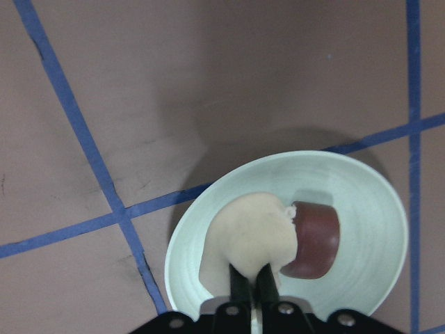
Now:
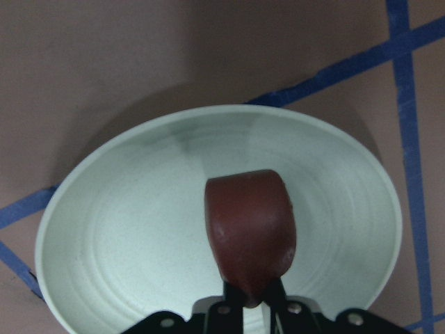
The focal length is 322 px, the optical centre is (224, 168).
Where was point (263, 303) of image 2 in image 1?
on the gripper
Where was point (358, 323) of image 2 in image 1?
on the gripper
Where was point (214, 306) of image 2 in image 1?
on the gripper
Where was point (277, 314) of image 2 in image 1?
on the gripper
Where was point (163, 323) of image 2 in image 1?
on the gripper
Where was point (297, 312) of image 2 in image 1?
on the gripper
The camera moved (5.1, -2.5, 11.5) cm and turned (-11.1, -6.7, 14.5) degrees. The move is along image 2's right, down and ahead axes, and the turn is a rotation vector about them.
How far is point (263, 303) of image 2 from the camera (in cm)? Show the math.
Same point in image 1: it moves with the camera, so can't triangulate
Depth ≈ 13.5 cm
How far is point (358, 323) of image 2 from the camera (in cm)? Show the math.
Same point in image 1: it moves with the camera, so can't triangulate
Depth ≈ 10.2 cm
